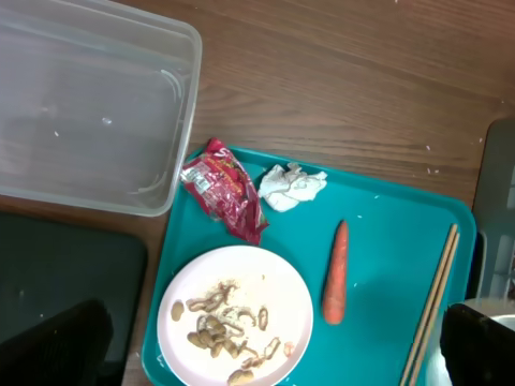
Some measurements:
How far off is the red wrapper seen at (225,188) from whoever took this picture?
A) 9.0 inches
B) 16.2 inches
B
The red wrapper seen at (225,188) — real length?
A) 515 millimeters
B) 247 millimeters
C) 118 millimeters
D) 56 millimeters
C
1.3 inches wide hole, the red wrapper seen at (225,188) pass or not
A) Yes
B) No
B
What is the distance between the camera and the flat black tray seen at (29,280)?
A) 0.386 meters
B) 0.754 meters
A
